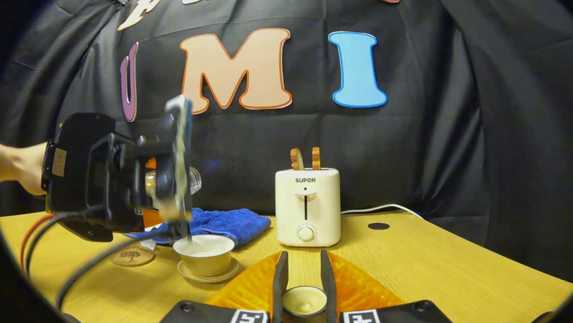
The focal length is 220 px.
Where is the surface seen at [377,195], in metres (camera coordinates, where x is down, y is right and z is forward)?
(0.118, 0.275, 0.596)

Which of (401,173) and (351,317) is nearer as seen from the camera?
(351,317)

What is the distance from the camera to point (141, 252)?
0.302 meters

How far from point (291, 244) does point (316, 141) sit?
1.121 feet

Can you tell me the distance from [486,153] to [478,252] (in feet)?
1.394

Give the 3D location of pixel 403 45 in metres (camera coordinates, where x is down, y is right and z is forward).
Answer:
(-0.455, 0.389, 0.554)

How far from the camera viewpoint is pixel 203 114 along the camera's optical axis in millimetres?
607

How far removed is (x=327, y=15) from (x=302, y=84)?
33.8 centimetres

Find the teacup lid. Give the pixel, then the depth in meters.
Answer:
(302, 301), 0.093 meters

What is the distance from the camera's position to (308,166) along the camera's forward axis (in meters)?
0.602

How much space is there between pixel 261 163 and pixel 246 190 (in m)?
0.107

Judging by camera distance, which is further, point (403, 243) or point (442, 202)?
point (442, 202)

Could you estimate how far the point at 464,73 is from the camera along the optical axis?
0.473m

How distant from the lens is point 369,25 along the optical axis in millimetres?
569

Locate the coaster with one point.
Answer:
(132, 256)

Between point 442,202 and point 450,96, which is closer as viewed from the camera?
point 450,96

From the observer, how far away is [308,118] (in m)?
0.601

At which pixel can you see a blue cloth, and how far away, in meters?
(223, 222), 0.443 meters

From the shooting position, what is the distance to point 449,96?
512mm

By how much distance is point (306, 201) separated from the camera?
1.249ft

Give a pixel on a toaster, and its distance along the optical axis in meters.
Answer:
(307, 204), 0.380 meters
